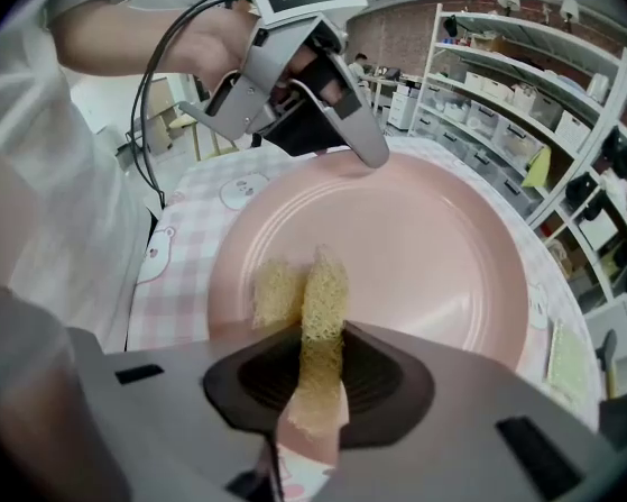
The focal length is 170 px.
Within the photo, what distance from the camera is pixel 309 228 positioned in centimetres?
15.7

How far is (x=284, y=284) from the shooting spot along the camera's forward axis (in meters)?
0.116

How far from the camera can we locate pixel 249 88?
0.282ft

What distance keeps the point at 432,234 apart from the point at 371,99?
12.886 feet

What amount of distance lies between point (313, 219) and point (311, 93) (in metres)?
0.106

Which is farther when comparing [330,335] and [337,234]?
[337,234]

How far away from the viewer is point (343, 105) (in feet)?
0.311

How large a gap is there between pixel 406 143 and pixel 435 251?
0.311m

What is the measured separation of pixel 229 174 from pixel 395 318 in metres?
0.299

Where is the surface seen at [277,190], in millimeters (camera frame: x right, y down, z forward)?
(-34, -57, 151)

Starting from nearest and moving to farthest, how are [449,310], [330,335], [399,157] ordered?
[330,335]
[449,310]
[399,157]

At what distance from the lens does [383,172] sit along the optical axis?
150 millimetres

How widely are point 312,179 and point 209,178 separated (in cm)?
20.5

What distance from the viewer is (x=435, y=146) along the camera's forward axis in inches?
12.19

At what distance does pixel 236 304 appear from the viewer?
0.128 meters

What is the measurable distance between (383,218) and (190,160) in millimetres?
2635

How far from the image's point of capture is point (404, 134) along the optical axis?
2104 mm

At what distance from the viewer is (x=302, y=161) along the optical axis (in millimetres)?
261

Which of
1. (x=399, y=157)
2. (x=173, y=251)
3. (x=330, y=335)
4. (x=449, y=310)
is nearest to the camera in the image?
(x=330, y=335)

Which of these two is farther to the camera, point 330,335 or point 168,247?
point 168,247

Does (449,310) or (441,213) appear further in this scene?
(441,213)

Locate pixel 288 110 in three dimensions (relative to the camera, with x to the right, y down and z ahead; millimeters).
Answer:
(-26, -134, 131)

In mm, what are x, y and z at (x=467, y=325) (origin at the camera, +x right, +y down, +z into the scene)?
(135, 69, 110)
